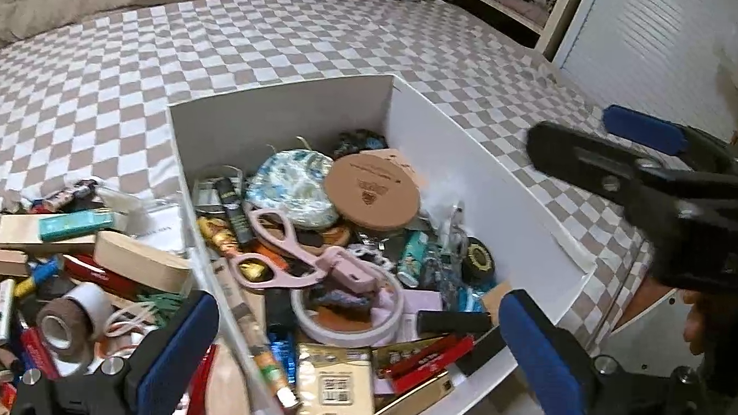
Looking at the white open box and the round cork coaster, the camera sits closer to the round cork coaster.
For the round cork coaster, the width is 95 mm.
The vector from the beige packet @ [335, 392] to the white open box @ [417, 128] has a length of 287 mm.
